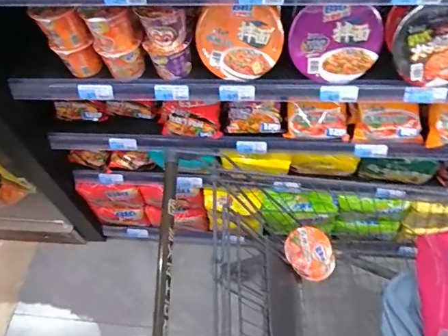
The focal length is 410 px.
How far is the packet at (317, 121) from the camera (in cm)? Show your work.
Edges: (286, 120), (347, 122)
Actual size ≈ 15.6 cm
Apparent size = sqrt((347 - 286)^2 + (122 - 120)^2) = 61 px
Depth = focal length * actual size / apparent size = 410 * 15.6 / 61 = 104.9 cm
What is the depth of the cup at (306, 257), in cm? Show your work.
Edges: (309, 226), (309, 281)
Actual size ≈ 13.9 cm
Apparent size = 281 - 226 = 55 px
Depth = focal length * actual size / apparent size = 410 * 13.9 / 55 = 103.6 cm
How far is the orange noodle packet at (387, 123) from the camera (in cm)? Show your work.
Edges: (353, 122), (421, 123)
Actual size ≈ 17.2 cm
Apparent size = sqrt((421 - 353)^2 + (123 - 122)^2) = 68 px
Depth = focal length * actual size / apparent size = 410 * 17.2 / 68 = 103.7 cm
